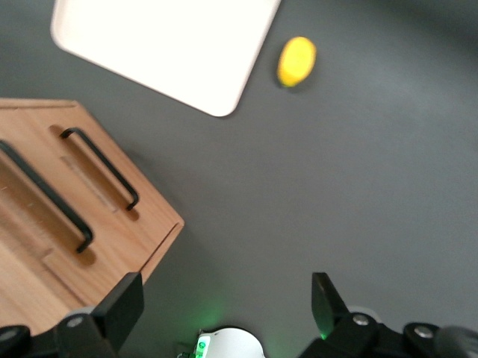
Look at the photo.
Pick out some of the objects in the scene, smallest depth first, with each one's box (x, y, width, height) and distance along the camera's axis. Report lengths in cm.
1. wooden drawer box: [0, 99, 184, 235], 35.3 cm
2. yellow lemon: [277, 37, 40, 50], 49.3 cm
3. white tray: [51, 0, 229, 116], 54.0 cm

